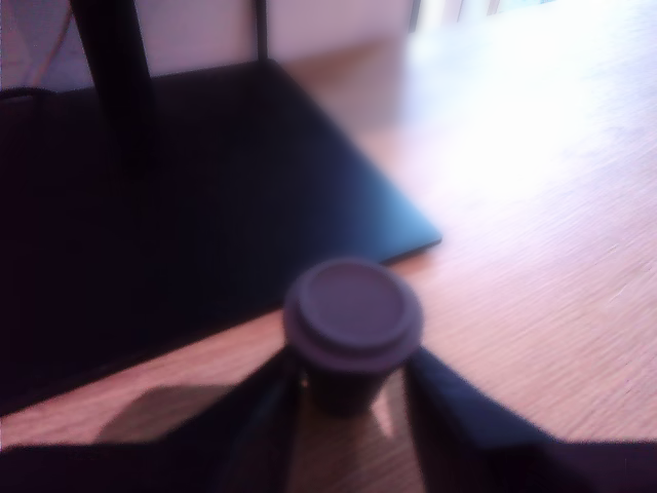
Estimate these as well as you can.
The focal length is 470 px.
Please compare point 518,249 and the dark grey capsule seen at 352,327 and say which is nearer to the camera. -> The dark grey capsule seen at 352,327
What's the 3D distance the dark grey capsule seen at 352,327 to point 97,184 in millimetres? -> About 155 mm
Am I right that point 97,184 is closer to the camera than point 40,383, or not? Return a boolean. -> False
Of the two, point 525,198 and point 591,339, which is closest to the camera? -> Point 591,339
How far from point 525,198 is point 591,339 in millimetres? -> About 79 mm
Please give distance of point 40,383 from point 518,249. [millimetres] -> About 179 mm
